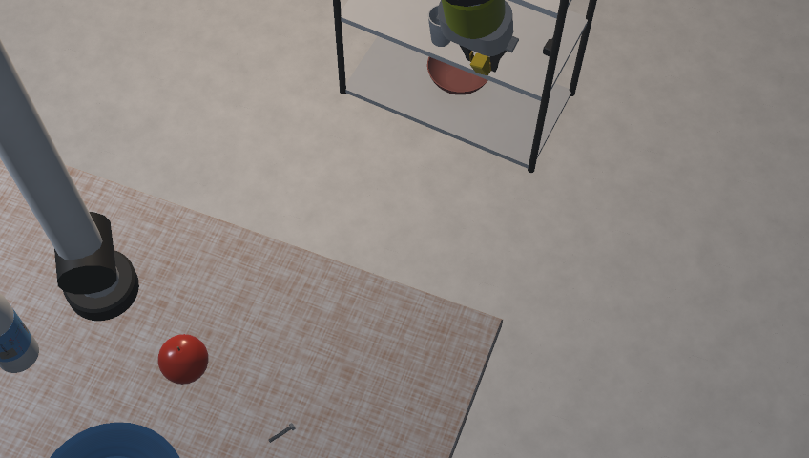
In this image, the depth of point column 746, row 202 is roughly 267 cm.
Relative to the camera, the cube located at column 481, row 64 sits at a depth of 131 cm.
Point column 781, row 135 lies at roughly 277 cm from the camera.
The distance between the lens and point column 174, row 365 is 146 cm.
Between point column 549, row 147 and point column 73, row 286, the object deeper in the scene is point column 549, row 147.
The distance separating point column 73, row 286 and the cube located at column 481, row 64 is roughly 63 cm.
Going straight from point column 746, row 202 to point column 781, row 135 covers 24 cm.
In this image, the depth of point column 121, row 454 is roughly 145 cm.
